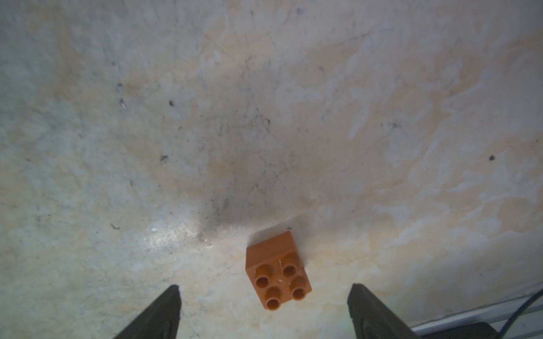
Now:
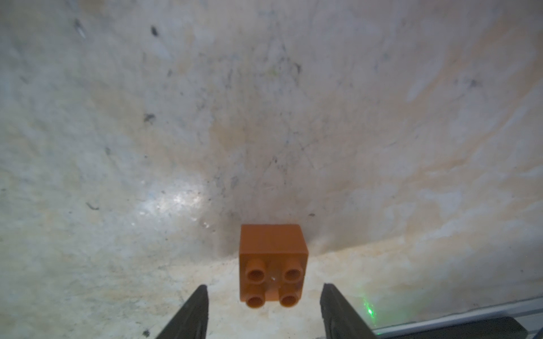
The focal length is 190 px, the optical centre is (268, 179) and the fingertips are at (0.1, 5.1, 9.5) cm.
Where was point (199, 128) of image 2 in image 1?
[200, 164]
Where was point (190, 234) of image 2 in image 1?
[190, 248]
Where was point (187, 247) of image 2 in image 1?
[188, 259]
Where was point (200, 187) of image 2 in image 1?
[199, 208]
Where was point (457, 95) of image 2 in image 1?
[384, 134]
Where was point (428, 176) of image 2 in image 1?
[377, 193]
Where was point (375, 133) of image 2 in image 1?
[329, 162]
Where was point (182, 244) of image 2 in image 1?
[184, 257]
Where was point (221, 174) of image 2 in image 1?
[215, 197]
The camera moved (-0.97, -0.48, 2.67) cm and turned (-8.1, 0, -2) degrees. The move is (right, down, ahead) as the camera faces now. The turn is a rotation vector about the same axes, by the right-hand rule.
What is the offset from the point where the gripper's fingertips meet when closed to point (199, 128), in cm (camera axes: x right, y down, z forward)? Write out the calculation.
Match in image 1: (200, 164)
Lens distortion: small
Corrected for the turn = (200, 164) rotated by (8.1, 0, 2) degrees = (200, 134)
Parallax in y = 134 − 128 = 6 px, too small to triangulate
Depth ≈ 7.7 cm
Right of the camera ≈ -2.8 cm
Down from the camera ≈ -1.9 cm
Offset = (right, down, depth) − fingertips = (-2.8, -1.9, 7.7) − (0.1, 5.1, 9.5) = (-2.9, -7.0, -1.8) cm
Is that point where the fingertips would close? no
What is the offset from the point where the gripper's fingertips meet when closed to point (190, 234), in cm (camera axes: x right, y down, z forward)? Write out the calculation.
Match in image 1: (190, 248)
Lens distortion: small, but non-square pixels can throw off triangulation
Depth ≈ 9.9 cm
Right of the camera ≈ -4.1 cm
Down from the camera ≈ 2.7 cm
Offset = (right, down, depth) − fingertips = (-4.1, 2.7, 9.9) − (0.1, 5.1, 9.5) = (-4.2, -2.4, 0.4) cm
Is that point where the fingertips would close? no
